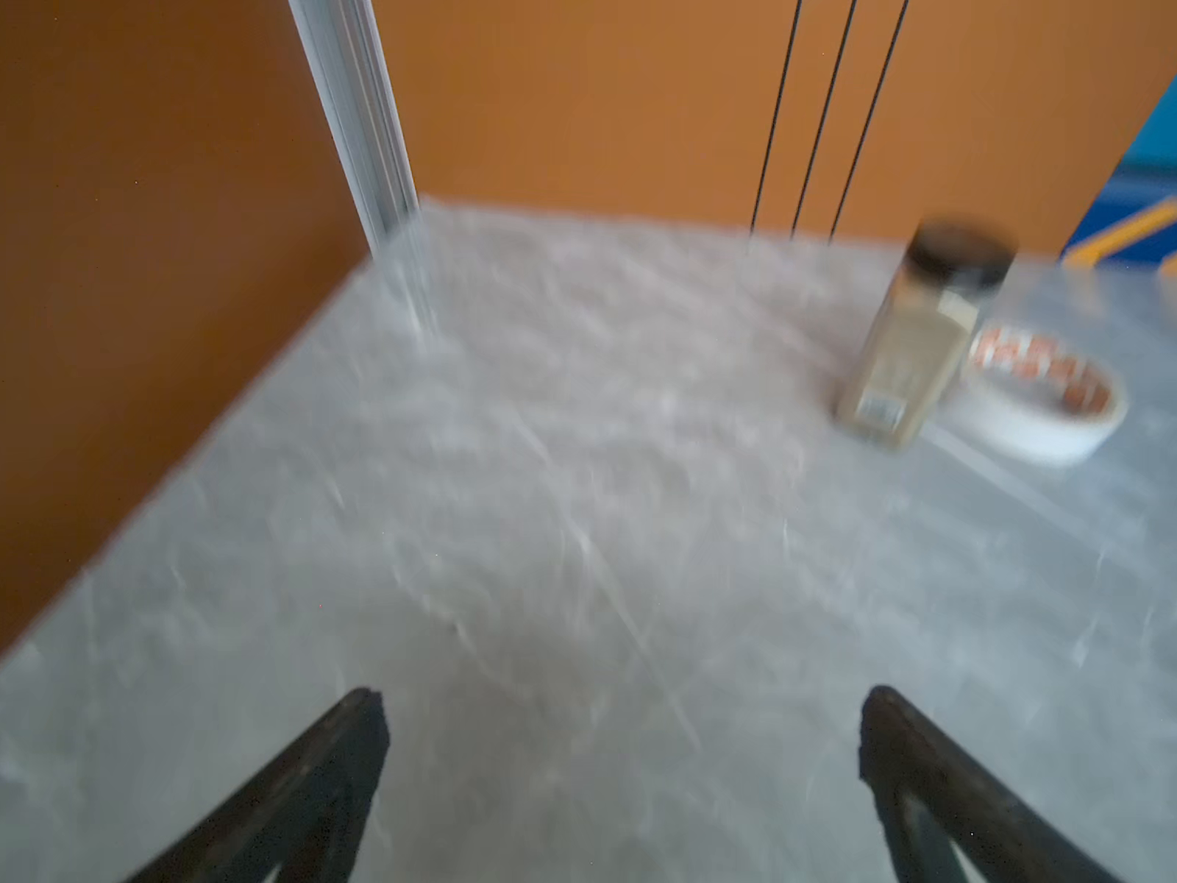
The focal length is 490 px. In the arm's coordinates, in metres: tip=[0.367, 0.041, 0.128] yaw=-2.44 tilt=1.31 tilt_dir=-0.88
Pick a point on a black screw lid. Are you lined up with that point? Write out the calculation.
Black screw lid: pixel (958, 252)
Going straight down, the gripper lands at: (607, 849)
Gap right in the image: about 0.152 m
Gap up in the image: about 0.175 m
Image right, in the arm's axes = (cos(yaw), sin(yaw)) = (cos(-2.44), sin(-2.44)) = (-0.764, -0.645)
Image up, in the arm's axes = (-sin(yaw), cos(yaw)) = (0.645, -0.764)
Move = gap right * image right + gap up * image up = 0.152 * (-0.764, -0.645) + 0.175 * (0.645, -0.764) = (-0.003, -0.232) m
Target = tip + move = (0.367, 0.041) + (-0.003, -0.232) = (0.364, -0.191) m
Length of the move = sqrt((-0.003)^2 + (-0.232)^2) = 0.232 m
Lined up (within 0.02 m)? 0.232 >= 0.02, so no
